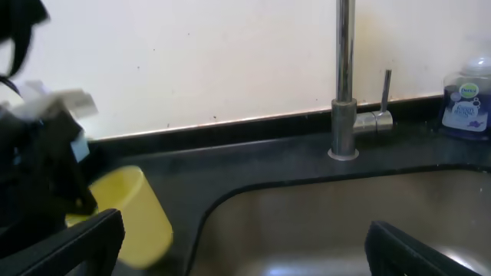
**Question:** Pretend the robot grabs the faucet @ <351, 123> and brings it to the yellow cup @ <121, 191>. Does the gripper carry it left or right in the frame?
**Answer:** Left.

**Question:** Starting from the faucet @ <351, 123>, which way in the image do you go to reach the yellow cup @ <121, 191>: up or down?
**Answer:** Down.

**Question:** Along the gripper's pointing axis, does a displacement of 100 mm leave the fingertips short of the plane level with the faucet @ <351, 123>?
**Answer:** Yep.

